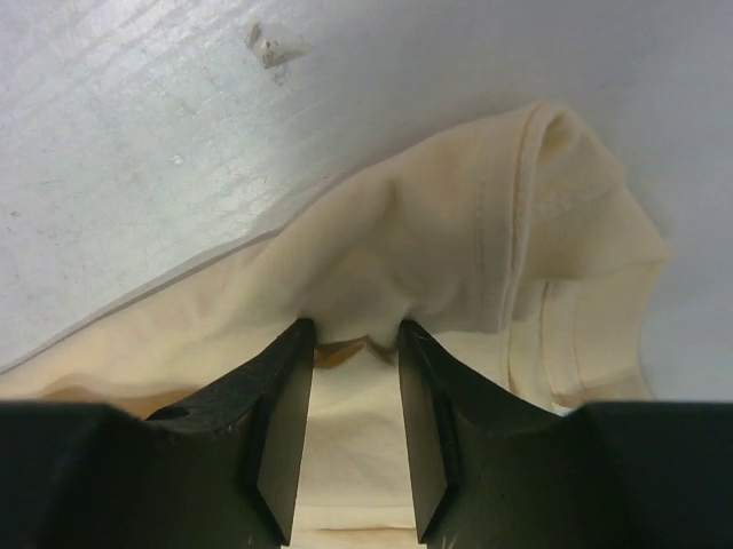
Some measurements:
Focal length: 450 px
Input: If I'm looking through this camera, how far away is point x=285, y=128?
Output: Looks like 10.6 centimeters.
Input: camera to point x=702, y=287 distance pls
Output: It's about 13.7 centimeters away.
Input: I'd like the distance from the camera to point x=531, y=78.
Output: 9.8 centimeters.
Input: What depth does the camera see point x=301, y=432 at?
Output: 12.7 centimeters.
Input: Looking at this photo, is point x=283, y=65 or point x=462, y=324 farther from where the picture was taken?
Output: Point x=462, y=324 is more distant.
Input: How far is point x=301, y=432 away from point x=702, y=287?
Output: The distance is about 12.9 centimeters.
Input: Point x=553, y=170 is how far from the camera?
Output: Estimated at 10.8 centimeters.
